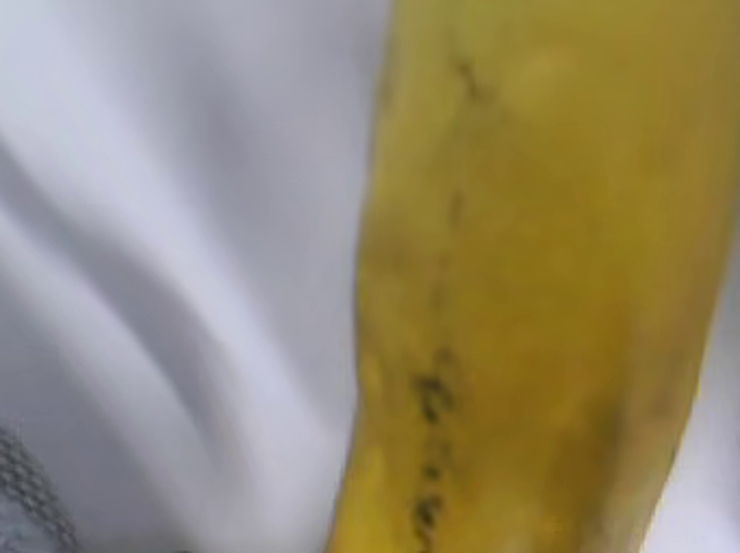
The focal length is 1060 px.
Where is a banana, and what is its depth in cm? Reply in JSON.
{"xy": [530, 361], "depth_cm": 10.4}
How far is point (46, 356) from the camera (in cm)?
18.3
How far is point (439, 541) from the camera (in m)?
0.117
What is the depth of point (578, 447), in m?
0.107
